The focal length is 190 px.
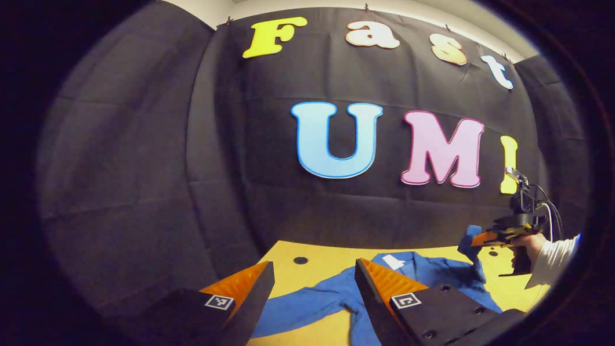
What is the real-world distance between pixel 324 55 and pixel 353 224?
30.68 inches

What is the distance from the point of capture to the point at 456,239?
0.581 meters

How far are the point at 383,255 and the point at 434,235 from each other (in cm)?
25.0

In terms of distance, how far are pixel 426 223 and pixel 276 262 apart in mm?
608

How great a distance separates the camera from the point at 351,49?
57.1cm

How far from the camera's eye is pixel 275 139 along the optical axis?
0.703 metres

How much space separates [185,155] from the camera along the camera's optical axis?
654mm

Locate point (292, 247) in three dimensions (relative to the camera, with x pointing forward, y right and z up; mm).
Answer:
(687, -64, -338)

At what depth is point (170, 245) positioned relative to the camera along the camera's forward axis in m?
0.512

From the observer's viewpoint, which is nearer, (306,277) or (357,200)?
(306,277)

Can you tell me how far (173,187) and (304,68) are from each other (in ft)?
2.415

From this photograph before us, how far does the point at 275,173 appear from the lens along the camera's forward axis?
2.380 ft

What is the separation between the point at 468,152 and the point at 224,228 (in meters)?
1.100

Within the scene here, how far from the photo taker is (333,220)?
2.306ft

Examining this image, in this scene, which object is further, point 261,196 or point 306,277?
point 261,196

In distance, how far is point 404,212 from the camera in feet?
2.066

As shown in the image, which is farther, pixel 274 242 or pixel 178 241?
pixel 274 242

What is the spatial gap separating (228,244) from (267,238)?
0.621 feet

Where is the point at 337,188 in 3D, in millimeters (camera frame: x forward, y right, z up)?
(678, 111, -64)

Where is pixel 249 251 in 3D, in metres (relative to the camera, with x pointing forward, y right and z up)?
(0.798, -0.288, -0.430)

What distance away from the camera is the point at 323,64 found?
1.999ft
